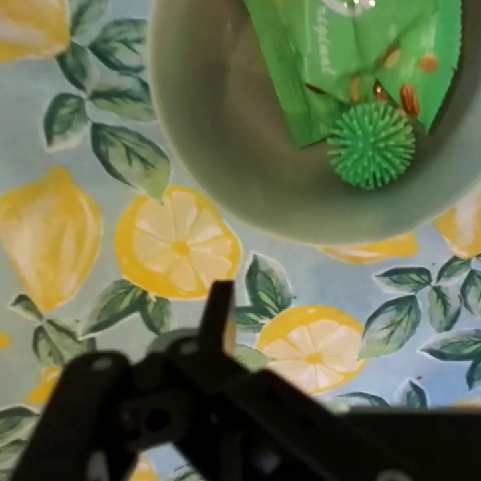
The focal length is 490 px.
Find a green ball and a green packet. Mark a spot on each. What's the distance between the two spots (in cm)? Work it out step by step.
Green ball: at (371, 135), depth ≈ 21.0 cm
Green packet: at (359, 51), depth ≈ 20.1 cm
Difference across the image ≈ 3.4 cm
Depth difference = 21.0 - 20.1 = 0.9 cm
Straight-line distance = √(difference across the image² + depth difference²) = √(3.4² + 0.9²) = 3.5 cm
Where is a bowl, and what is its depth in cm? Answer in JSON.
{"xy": [273, 182], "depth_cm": 23.4}
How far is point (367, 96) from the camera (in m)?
0.217
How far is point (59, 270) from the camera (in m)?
0.279
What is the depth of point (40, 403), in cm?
34.0
